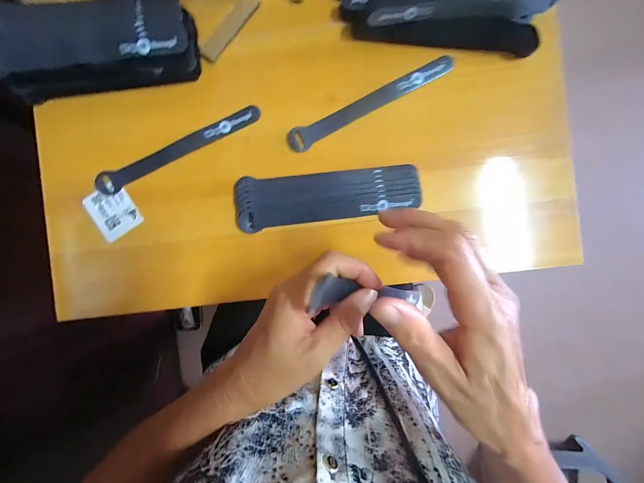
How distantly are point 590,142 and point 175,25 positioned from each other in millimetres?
1926

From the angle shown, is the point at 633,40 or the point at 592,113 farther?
the point at 592,113

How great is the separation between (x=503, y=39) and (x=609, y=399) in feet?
5.07

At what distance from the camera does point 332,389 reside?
0.856 feet

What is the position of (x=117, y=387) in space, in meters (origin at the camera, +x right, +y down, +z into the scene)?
(-0.439, 0.314, 0.594)

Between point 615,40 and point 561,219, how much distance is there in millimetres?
1544

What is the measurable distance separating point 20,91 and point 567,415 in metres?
2.02

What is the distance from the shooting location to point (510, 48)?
12.08 inches

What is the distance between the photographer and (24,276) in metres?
0.42

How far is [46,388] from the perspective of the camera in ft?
1.51

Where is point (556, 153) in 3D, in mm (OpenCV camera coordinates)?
(264, -99, 311)

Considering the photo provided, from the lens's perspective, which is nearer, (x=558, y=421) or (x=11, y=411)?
(x=11, y=411)

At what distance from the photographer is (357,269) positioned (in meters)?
0.19

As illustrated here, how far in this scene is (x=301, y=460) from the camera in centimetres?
19.5

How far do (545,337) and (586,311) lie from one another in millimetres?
245

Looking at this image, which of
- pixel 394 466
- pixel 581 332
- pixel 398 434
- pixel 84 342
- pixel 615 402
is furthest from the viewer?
pixel 581 332

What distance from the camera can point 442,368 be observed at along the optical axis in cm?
14.9

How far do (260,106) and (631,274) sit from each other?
1583 millimetres

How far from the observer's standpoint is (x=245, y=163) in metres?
0.33

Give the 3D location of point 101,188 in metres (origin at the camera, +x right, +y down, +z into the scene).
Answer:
(-0.255, -0.061, 0.319)

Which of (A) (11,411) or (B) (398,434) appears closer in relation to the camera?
(B) (398,434)

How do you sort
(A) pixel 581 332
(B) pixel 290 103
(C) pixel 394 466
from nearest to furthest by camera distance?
1. (C) pixel 394 466
2. (B) pixel 290 103
3. (A) pixel 581 332

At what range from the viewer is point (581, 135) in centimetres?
146.2
